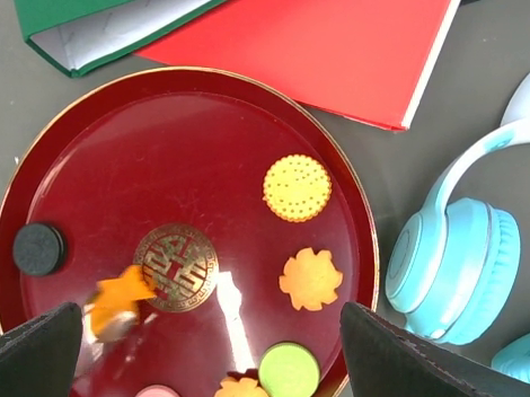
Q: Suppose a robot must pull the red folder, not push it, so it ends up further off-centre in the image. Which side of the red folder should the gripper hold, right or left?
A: Right
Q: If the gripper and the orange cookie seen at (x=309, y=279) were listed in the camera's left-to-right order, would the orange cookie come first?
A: No
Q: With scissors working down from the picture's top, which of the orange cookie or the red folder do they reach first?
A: The red folder
